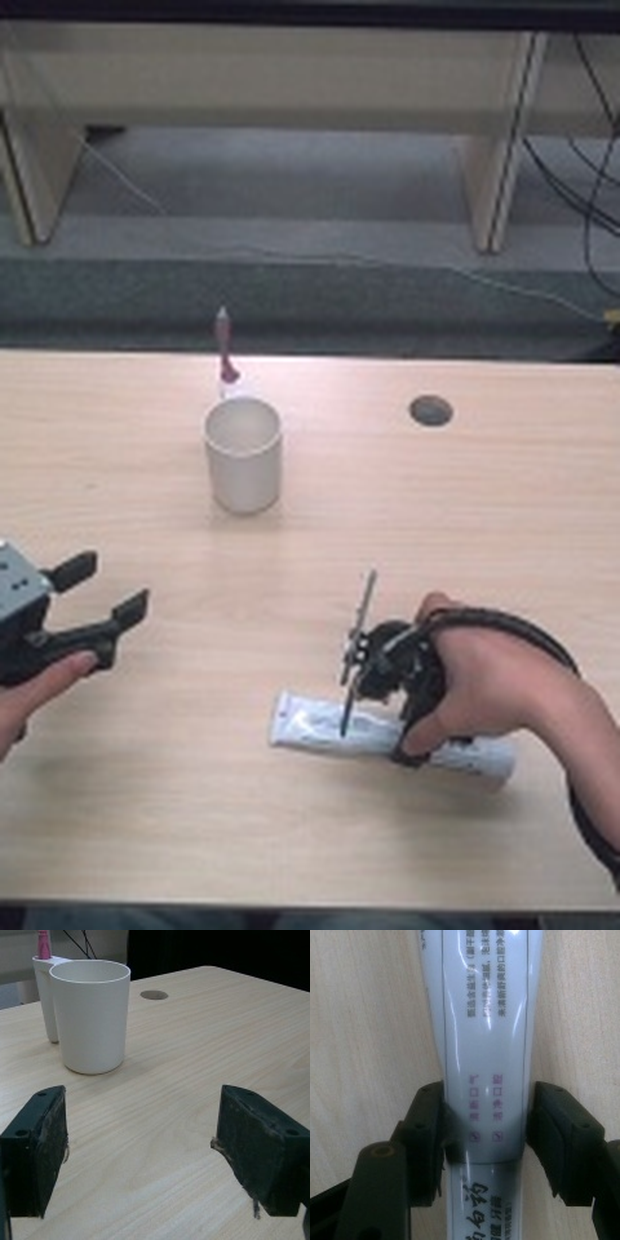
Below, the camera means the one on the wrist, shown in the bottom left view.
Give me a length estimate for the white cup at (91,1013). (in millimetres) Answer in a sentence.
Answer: The span of the white cup at (91,1013) along its longest direction is 117 millimeters.
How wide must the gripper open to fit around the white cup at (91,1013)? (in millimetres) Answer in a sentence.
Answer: A grasp on the white cup at (91,1013) requires a jaw opening of about 67 millimeters.
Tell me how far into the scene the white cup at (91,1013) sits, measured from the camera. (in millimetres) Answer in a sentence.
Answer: From the look of it, the white cup at (91,1013) is 245 millimeters from the camera.
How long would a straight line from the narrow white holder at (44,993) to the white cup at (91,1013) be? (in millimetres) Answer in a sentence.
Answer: The straight-line distance between the narrow white holder at (44,993) and the white cup at (91,1013) is 89 millimeters.
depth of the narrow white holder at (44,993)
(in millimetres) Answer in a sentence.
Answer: The camera is separated from the narrow white holder at (44,993) by 303 millimeters.
